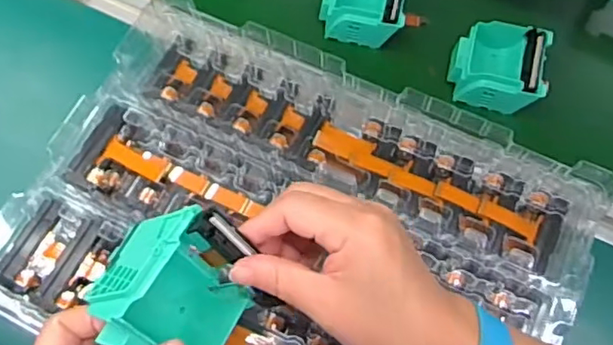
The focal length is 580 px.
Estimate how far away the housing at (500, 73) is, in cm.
53.5
